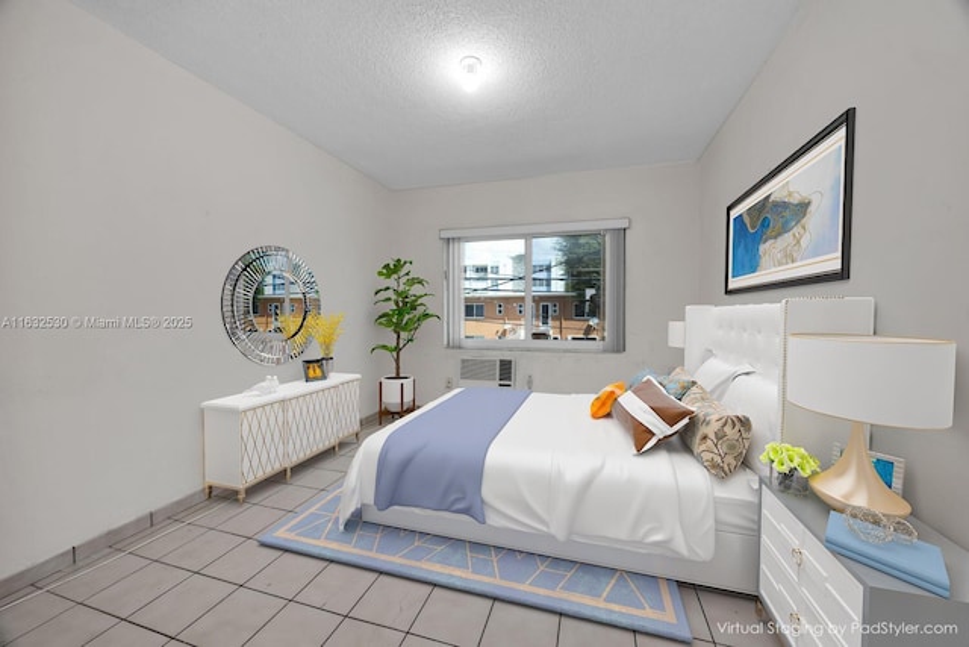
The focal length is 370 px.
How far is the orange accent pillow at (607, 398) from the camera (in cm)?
247.3
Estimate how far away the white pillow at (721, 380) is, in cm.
223.2
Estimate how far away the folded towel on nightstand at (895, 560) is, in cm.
94.2
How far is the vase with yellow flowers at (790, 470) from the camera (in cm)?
134.8
